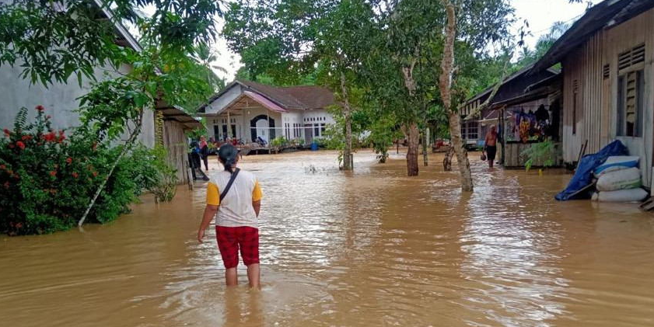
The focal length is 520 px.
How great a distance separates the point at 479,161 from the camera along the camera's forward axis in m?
24.6

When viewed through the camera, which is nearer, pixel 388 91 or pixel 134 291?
pixel 134 291

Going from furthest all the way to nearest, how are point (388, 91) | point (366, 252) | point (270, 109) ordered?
point (270, 109) > point (388, 91) > point (366, 252)

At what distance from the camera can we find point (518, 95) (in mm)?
21401

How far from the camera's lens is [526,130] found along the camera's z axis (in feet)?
63.8

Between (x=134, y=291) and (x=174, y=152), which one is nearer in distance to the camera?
(x=134, y=291)

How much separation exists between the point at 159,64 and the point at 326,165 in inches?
585

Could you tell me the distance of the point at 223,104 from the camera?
135 ft

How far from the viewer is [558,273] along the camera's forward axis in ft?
17.6

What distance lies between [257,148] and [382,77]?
2390cm

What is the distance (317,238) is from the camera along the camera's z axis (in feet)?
25.8

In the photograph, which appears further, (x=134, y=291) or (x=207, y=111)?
(x=207, y=111)

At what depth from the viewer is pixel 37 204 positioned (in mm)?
8701

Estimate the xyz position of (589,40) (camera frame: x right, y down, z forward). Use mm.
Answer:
(6760, -3188, 13302)

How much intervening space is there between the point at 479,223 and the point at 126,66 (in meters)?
11.2

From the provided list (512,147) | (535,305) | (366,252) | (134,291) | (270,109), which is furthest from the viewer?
(270,109)

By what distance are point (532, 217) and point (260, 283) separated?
5335mm

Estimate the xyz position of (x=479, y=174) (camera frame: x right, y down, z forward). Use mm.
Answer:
(5138, 368, 17345)

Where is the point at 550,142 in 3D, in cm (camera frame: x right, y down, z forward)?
(746, -70, 1718)

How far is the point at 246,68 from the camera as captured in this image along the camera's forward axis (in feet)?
75.0

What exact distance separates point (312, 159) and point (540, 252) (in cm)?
2401

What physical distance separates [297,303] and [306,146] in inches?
1452

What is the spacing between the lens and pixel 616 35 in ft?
37.1
